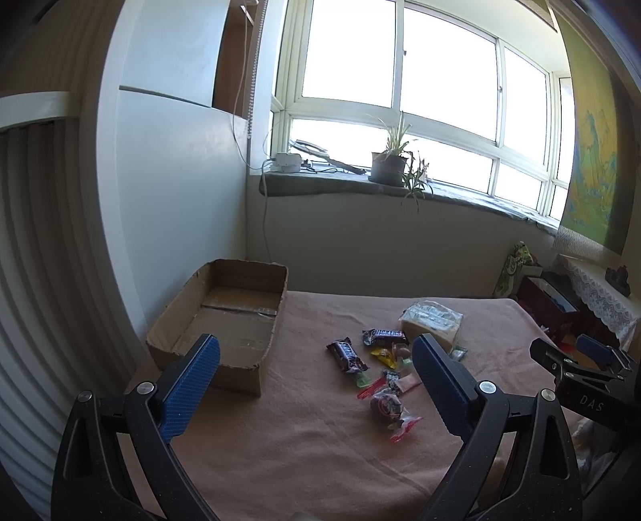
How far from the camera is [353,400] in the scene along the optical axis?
0.912 ft

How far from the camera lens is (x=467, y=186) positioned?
1479mm

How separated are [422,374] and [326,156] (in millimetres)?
1240

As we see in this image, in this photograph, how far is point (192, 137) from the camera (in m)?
0.387

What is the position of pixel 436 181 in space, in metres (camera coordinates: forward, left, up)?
(1.410, -0.786, 0.555)

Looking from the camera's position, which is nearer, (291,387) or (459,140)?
(291,387)

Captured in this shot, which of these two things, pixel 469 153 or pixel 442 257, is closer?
pixel 442 257

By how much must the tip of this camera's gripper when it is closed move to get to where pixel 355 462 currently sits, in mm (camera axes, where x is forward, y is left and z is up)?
(67, -42, -174)

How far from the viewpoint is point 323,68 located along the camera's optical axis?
3.868 ft

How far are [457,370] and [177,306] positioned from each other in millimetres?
383

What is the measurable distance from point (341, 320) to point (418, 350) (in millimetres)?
336

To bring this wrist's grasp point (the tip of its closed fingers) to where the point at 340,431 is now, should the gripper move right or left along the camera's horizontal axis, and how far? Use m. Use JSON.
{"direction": "right", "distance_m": 0.028}

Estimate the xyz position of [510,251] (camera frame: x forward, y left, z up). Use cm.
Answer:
(88.1, -90.7, 6.9)

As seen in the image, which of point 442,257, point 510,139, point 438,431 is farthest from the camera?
point 510,139

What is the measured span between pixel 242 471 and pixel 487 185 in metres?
2.056

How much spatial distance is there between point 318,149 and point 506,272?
118.9 centimetres

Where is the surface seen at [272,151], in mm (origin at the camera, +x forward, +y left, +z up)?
(1356, 265, 692)

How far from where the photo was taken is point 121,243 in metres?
0.242

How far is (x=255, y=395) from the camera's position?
0.892 feet

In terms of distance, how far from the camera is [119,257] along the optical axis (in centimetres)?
23.8

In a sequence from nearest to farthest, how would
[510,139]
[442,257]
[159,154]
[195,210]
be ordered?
[159,154] → [195,210] → [442,257] → [510,139]

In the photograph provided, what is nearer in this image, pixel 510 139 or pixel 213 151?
pixel 213 151

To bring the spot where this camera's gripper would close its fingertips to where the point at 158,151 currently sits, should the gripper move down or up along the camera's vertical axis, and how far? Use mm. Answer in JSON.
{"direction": "up", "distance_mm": 211}

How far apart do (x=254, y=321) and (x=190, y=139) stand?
0.364 meters

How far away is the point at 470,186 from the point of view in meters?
1.477

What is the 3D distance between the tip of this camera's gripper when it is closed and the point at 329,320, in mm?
303

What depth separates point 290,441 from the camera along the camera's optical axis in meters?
0.220
